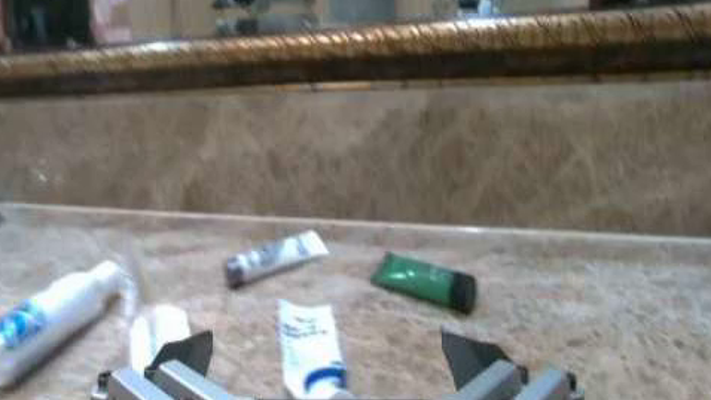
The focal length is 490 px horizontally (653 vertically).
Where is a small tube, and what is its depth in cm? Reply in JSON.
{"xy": [304, 247], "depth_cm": 53.7}
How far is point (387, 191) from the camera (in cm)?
57.9
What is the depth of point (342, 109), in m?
0.576
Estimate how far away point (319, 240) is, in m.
0.557
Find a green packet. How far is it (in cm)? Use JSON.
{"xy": [420, 280], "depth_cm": 45.4}
